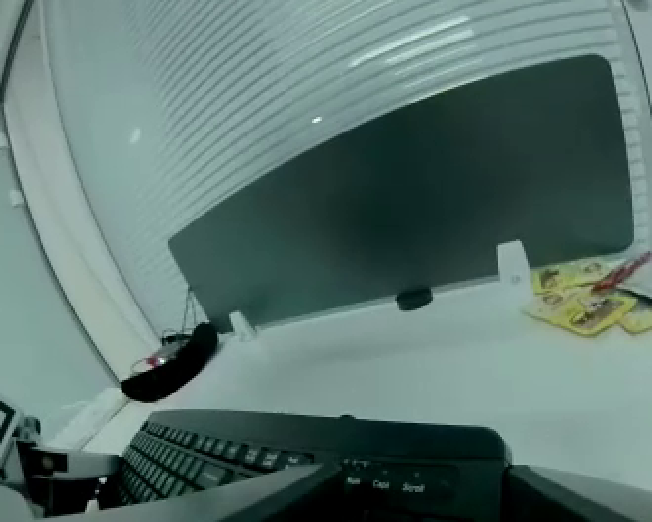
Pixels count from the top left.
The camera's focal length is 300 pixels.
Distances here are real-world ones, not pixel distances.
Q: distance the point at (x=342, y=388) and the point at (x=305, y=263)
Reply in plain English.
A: The direct distance between the point at (x=342, y=388) and the point at (x=305, y=263) works out to 24 cm.
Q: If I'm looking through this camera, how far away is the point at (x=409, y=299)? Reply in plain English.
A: The z-distance from the camera to the point at (x=409, y=299) is 41 cm.
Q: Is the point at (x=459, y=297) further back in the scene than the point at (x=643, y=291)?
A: Yes
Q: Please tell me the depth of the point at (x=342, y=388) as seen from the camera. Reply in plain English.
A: Looking through the camera, the point at (x=342, y=388) is about 30 cm away.
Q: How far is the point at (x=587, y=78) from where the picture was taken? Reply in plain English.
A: The camera sees the point at (x=587, y=78) at a depth of 22 cm.
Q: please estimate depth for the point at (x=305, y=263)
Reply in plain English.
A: The photo places the point at (x=305, y=263) at a depth of 50 cm.
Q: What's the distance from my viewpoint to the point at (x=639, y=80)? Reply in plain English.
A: The z-distance from the camera to the point at (x=639, y=80) is 20 cm.
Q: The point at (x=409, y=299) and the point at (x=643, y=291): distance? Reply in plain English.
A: The distance from the point at (x=409, y=299) to the point at (x=643, y=291) is 29 cm.
